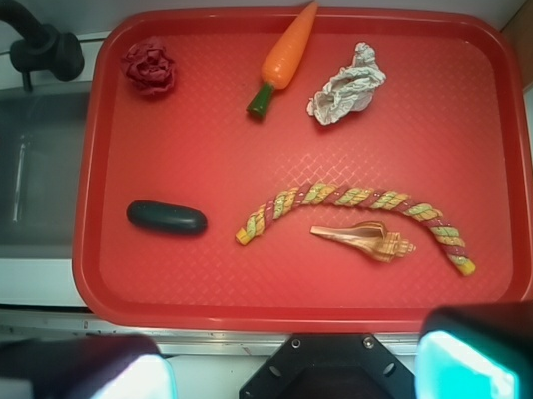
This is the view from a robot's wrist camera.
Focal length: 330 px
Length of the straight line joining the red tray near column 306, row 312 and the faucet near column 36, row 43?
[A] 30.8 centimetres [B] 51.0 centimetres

A

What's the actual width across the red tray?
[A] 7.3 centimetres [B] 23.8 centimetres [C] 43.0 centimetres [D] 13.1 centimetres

B

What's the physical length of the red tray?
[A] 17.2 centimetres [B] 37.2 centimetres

B

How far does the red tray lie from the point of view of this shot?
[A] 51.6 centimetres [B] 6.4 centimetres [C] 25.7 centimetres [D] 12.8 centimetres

C

